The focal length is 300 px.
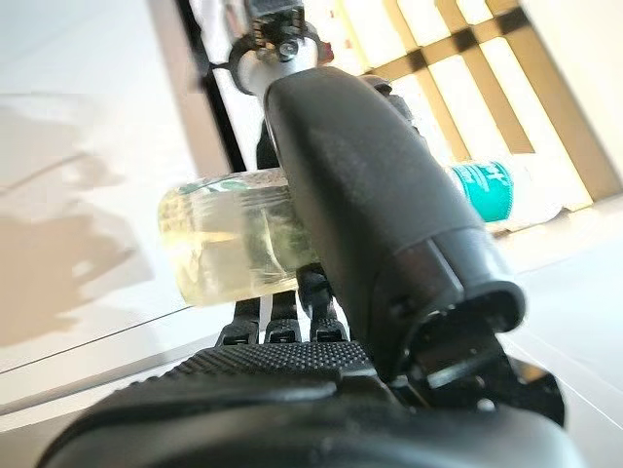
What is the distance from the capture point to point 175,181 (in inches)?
15.13

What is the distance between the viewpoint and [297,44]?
0.188m

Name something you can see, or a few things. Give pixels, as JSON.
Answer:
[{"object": "bottle", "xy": [229, 244]}]

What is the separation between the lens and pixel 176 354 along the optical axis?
35.7 centimetres

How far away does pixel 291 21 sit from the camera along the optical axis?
18.2 centimetres

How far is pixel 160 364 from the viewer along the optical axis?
14.26 inches
